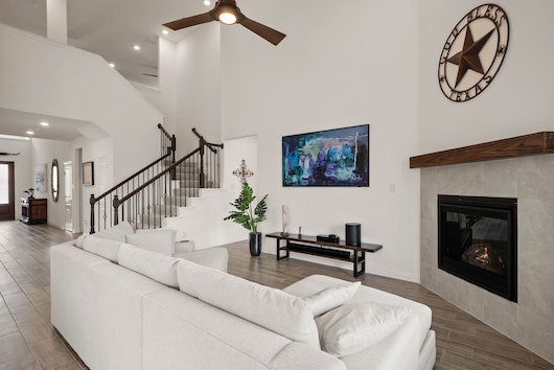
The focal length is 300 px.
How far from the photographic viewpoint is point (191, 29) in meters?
7.91

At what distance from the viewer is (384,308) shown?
4.78 feet

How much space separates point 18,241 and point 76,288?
6.44 meters

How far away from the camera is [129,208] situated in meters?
6.22

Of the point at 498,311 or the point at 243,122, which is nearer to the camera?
the point at 498,311

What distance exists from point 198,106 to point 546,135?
7100 millimetres

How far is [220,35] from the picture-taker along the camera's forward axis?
7.00 m

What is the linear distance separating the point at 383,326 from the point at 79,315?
210cm

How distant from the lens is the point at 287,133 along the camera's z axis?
5321 millimetres

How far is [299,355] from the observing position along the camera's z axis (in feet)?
3.22

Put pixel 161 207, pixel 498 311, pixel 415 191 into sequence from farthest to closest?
pixel 161 207 → pixel 415 191 → pixel 498 311

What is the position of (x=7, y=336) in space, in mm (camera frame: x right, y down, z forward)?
(-2275, 1283, 2696)

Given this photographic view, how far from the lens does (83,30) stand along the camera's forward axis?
8.36m

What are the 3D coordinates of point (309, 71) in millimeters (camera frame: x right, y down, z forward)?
(552, -1859, 5001)

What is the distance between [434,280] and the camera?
11.5 feet

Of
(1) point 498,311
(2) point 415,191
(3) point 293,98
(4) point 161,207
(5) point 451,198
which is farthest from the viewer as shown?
(4) point 161,207

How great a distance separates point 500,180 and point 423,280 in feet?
5.56

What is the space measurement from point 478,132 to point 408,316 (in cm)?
224

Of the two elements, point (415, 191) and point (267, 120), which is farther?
point (267, 120)

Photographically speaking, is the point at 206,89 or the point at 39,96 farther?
the point at 206,89

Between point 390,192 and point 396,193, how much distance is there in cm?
9

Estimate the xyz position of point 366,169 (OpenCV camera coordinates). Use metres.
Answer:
(1.31, -0.22, 4.36)

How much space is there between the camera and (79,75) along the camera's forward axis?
5.93 metres
